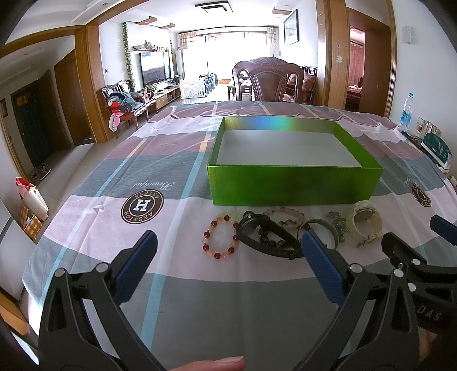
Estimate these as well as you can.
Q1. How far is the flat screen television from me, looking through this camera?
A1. Roughly 144.1 inches

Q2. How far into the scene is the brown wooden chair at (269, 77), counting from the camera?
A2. Roughly 36.5 inches

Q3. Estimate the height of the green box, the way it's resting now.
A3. Roughly 2.8 inches

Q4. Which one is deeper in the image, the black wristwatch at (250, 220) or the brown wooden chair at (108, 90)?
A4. The brown wooden chair

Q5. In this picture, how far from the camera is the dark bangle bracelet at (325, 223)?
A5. Roughly 8.6 inches

